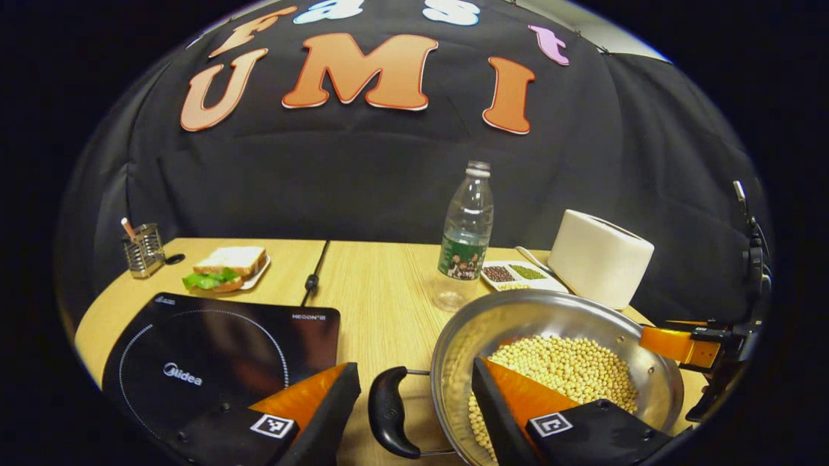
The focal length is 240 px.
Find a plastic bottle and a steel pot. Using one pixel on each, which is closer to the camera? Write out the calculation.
Plastic bottle: pixel (468, 224), depth ≈ 22.3 cm
Steel pot: pixel (525, 312), depth ≈ 26.6 cm
Depths: 22.3 < 26.6
Closer: plastic bottle
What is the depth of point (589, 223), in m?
0.37
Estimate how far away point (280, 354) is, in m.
0.17
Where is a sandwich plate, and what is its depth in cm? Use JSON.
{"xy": [252, 280], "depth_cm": 33.0}
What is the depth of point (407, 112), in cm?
47.5
